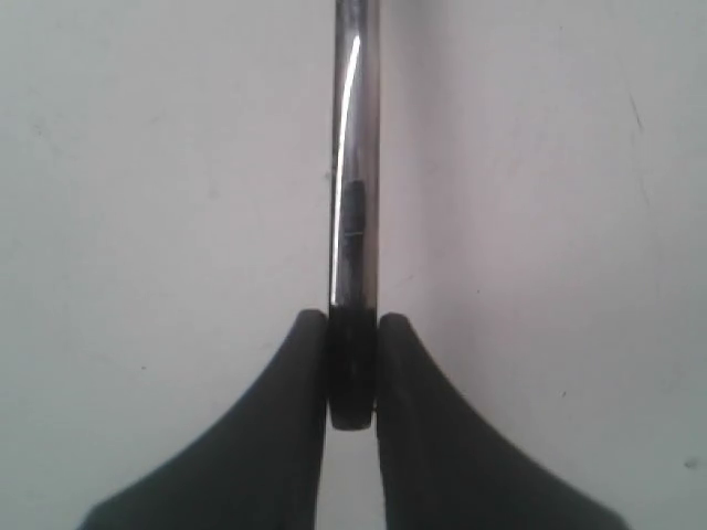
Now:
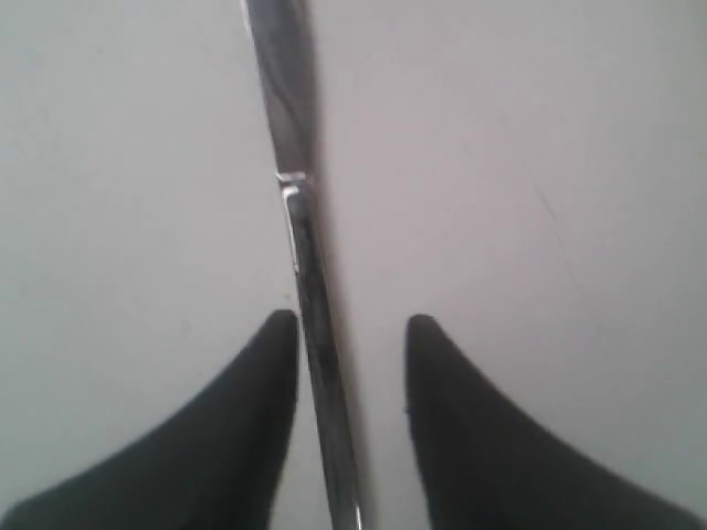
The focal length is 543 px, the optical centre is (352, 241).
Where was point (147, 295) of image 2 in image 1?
[175, 150]
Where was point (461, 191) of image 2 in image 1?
[540, 76]
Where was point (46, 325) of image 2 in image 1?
[66, 168]
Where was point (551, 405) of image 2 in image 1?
[591, 322]
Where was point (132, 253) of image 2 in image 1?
[161, 101]
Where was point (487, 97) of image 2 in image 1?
out of view
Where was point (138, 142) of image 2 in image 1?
out of view
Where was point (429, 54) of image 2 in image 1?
out of view
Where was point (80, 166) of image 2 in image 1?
out of view
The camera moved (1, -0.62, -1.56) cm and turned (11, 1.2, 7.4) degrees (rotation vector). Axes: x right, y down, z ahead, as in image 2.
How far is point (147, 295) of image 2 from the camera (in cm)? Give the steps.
In image 1: (175, 150)
Lens distortion: small
With the camera's turn undone = (175, 150) rotated by (-11, -1.2, -7.4) degrees = (161, 279)
Disparity in y = 279 - 295 = -16 px
Pixels from centre = 279 - 241 = 38 px
Depth = (focal length · move down - pixels from centre · move ahead) / disparity = (543 · (-0.62) - 38 · (-1.56)) / (-16) = (-336.66 - (-59.28)) / (-16) = -277.38 / (-16) = 17.3 cm
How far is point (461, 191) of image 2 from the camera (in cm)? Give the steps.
In image 1: (540, 76)
Lens distortion: small
With the camera's turn undone = (540, 76) rotated by (-11, -1.2, -7.4) degrees = (505, 165)
Disparity in x = 505 - 461 = 44 px
Pixels from centre = 505 - 352 = 153 px
Depth = (focal length · move right - pixels from centre · move ahead) / disparity = (543 · 1 - 153 · (-1.56)) / 44 = (543 - (-238.68)) / 44 = 781.68 / 44 = 17.8 cm
